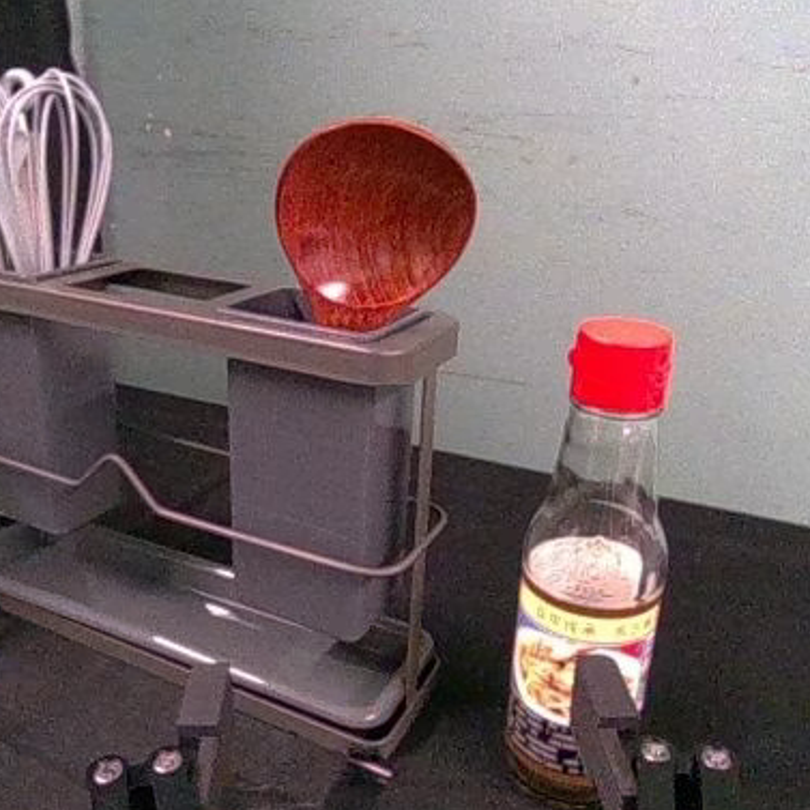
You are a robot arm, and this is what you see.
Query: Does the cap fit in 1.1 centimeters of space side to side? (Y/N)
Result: N
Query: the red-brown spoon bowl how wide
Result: approx. 6.5 centimeters
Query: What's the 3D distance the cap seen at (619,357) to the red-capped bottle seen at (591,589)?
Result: approx. 7.4 centimeters
